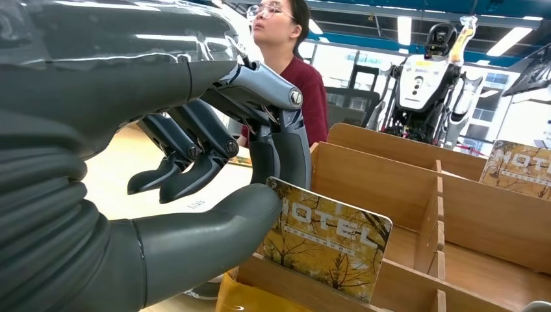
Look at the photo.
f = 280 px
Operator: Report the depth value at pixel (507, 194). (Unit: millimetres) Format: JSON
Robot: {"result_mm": 178}
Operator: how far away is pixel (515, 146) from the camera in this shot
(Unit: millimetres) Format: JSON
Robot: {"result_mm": 173}
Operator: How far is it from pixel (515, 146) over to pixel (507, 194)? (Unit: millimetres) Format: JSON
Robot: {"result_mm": 31}
